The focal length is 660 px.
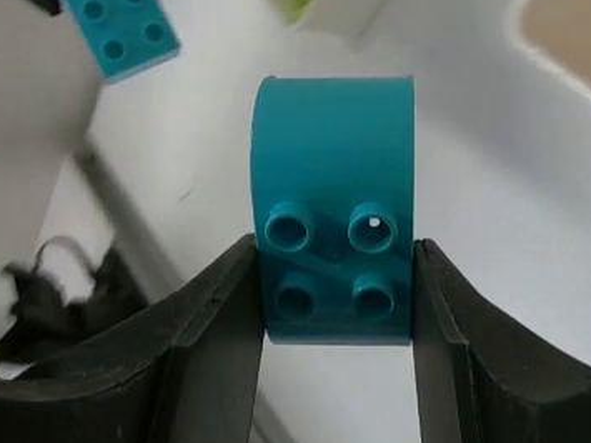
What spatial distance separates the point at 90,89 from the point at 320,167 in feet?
2.610

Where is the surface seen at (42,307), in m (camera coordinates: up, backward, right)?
(-0.074, -0.606, -0.221)

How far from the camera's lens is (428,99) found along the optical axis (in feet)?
1.393

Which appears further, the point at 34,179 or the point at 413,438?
the point at 34,179

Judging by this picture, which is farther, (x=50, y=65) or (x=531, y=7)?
(x=50, y=65)

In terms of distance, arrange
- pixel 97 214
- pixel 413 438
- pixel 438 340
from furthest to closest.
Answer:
1. pixel 97 214
2. pixel 413 438
3. pixel 438 340

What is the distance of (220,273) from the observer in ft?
0.389

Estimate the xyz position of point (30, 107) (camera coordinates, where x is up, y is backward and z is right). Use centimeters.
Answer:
(14.2, -83.2, -32.5)

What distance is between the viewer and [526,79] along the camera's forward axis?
1.202 feet

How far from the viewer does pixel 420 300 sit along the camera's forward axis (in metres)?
0.116

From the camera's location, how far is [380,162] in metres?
0.122

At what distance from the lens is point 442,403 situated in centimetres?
8.3

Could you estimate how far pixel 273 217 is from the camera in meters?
0.125

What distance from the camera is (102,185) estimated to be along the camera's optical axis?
817 mm

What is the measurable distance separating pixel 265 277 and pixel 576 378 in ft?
0.244

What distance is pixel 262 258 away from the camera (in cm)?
13.2

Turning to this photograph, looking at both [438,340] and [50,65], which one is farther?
[50,65]

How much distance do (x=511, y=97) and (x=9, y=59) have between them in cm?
62.9

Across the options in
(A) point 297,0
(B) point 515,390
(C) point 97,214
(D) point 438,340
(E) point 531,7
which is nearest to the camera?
(B) point 515,390

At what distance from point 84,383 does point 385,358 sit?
0.390 m

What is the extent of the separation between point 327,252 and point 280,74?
44.3 cm

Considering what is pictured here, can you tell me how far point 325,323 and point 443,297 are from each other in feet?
0.126

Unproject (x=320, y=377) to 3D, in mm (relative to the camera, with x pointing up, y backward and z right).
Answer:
(-114, -494, 20)
